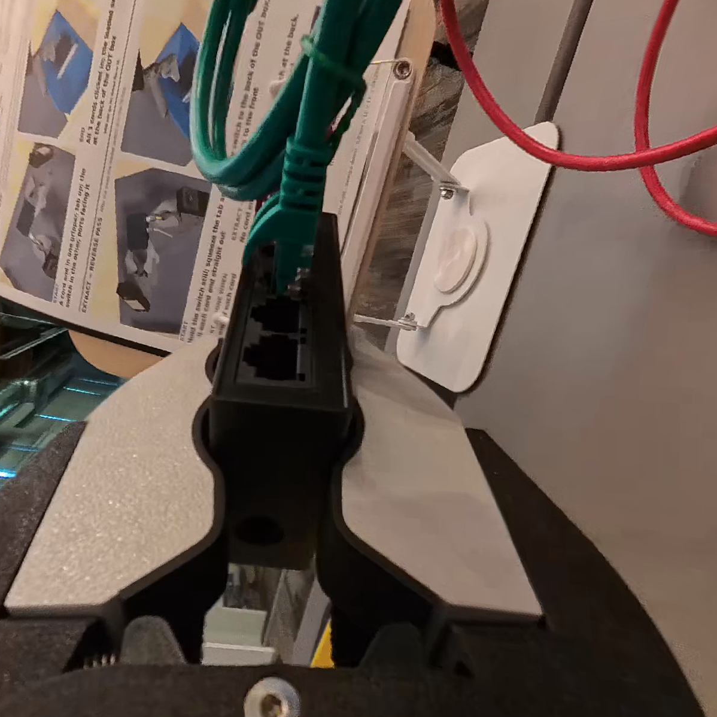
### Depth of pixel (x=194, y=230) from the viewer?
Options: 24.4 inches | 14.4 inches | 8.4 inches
14.4 inches

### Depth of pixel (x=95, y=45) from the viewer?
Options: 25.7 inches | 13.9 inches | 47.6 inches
13.9 inches

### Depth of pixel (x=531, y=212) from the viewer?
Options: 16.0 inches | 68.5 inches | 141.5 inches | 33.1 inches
16.0 inches

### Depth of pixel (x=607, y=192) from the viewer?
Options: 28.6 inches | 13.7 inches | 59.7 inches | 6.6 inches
13.7 inches

